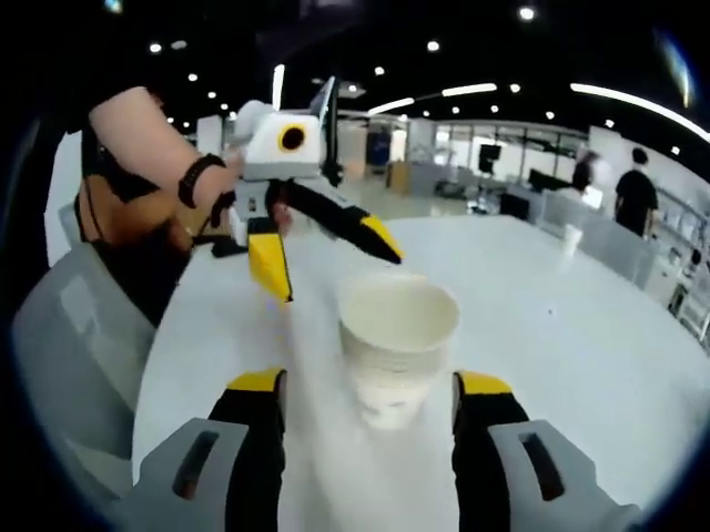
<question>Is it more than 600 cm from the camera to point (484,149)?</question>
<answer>nope</answer>
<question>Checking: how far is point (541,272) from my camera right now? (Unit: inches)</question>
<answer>roughly 17.5 in</answer>
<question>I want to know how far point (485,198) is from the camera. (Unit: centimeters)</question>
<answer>roughly 442.5 cm</answer>
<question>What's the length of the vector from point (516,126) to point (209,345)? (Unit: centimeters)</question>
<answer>roughly 607.9 cm</answer>
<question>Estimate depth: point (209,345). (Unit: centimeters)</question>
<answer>roughly 22.6 cm</answer>
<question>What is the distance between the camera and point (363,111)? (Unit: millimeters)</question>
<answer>roughly 4873 mm</answer>
